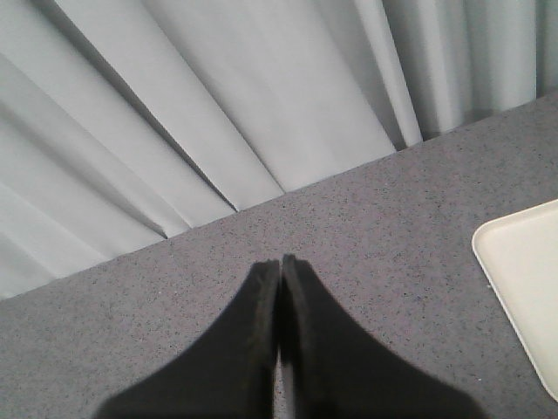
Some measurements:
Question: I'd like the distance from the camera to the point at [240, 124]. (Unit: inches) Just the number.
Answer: 24.9

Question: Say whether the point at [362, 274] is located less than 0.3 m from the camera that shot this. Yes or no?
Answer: No.

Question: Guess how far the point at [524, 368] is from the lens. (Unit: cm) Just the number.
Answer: 41.8

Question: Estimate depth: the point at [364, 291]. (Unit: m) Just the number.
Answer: 0.541

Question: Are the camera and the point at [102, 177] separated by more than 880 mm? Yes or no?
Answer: No.

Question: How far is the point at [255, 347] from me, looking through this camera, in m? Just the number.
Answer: 0.075

